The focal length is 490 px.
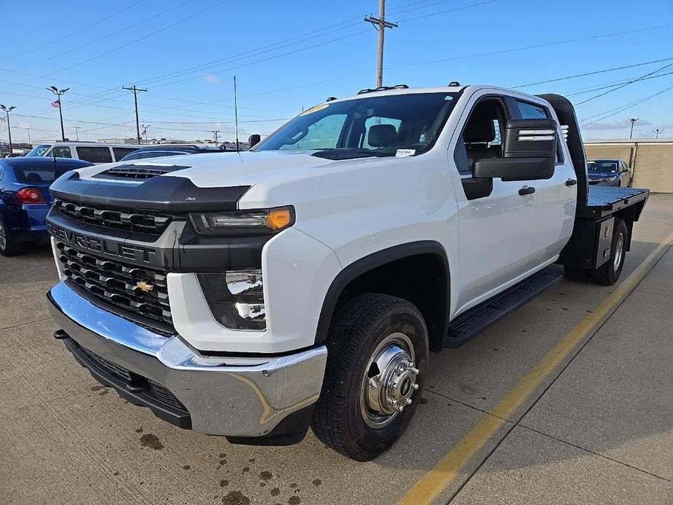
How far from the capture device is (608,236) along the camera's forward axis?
5.49 m

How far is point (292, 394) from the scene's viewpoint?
1.99 m

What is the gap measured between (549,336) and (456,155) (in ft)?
7.64

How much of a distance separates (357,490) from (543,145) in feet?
6.72

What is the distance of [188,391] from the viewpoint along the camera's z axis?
1927 mm

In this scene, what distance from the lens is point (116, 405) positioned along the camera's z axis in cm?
312

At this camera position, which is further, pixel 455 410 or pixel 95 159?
pixel 95 159

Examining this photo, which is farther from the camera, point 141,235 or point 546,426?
point 546,426

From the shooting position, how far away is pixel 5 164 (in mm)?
7430

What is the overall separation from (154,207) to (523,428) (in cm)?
240

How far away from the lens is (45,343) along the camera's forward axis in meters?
4.15

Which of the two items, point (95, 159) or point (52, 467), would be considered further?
point (95, 159)

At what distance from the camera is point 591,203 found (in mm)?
5168

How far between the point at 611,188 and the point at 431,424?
5.77m

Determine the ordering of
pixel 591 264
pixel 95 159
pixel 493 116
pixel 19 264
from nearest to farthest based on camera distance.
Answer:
1. pixel 493 116
2. pixel 591 264
3. pixel 19 264
4. pixel 95 159

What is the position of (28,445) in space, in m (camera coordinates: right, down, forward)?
(-1.71, 1.07, 2.70)

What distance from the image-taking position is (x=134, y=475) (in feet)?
8.06

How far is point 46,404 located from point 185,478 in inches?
52.3

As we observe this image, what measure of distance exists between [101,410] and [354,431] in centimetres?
172

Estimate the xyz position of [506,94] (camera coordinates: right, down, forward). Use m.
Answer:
(1.30, -1.21, 3.73)

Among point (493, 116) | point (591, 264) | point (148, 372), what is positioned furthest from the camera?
point (591, 264)

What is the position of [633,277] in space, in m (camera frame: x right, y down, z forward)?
(4.10, 0.35, 6.74)

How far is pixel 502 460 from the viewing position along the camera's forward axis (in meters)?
2.59
